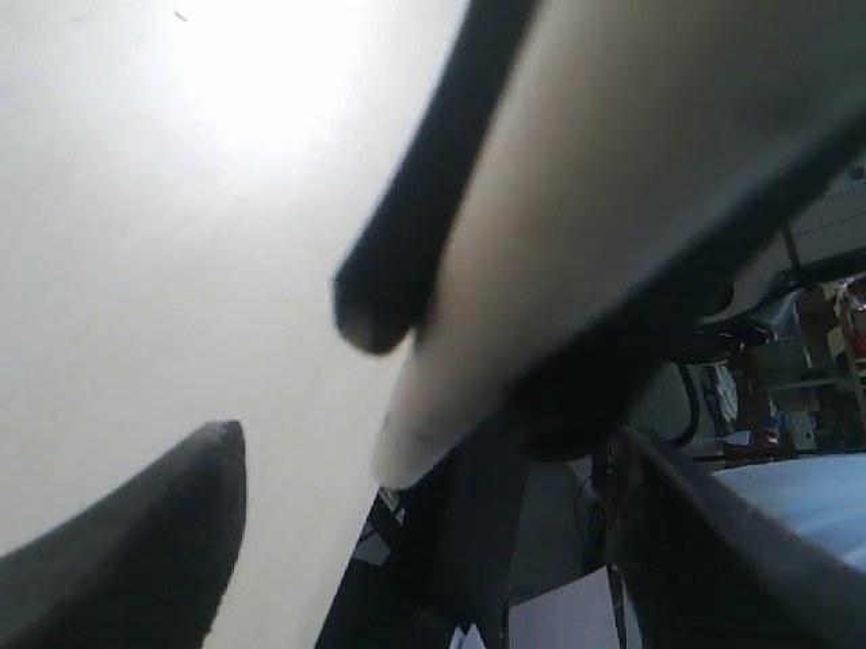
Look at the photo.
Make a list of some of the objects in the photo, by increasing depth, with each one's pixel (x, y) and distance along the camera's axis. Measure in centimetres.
- brown cardboard box: [823, 341]; 421.7 cm
- brown cardboard box: [754, 414]; 428.5 cm

